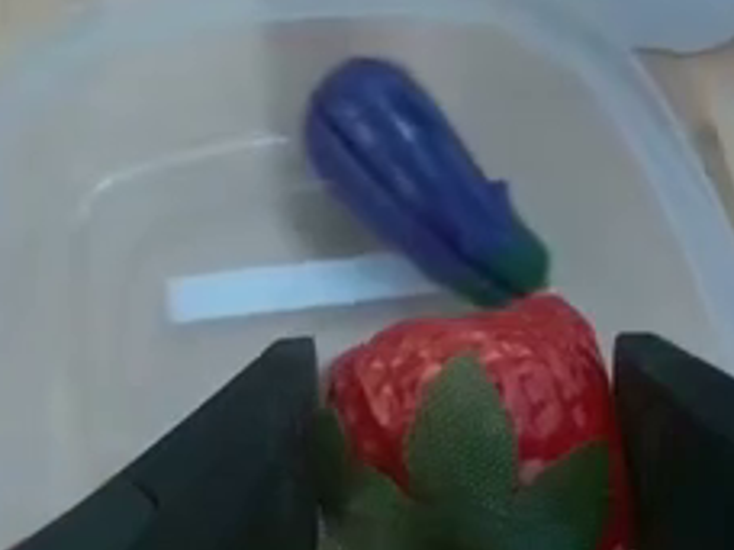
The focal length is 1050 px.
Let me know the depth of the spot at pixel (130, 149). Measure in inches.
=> That's 10.6 in.
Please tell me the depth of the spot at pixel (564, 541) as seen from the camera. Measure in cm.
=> That's 9.5 cm.
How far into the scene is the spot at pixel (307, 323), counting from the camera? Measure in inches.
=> About 10.0 in.
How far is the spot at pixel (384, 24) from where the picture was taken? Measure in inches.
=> That's 10.0 in.
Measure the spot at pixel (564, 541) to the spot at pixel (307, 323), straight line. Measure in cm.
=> About 16.2 cm, straight-line.
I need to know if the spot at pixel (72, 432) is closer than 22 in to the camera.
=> yes
